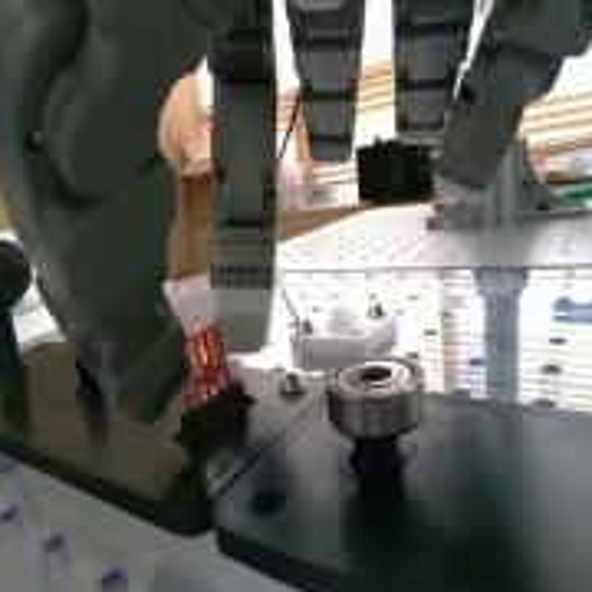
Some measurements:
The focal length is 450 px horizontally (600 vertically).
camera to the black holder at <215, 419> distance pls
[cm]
~13.8 centimeters.
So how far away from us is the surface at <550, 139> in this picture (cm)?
~224.6 centimeters.
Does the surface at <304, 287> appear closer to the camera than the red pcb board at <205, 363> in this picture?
Nope.
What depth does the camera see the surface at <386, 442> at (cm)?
~10.6 centimeters.
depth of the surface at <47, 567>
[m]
~0.105 meters.
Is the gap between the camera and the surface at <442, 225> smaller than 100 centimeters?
Yep.
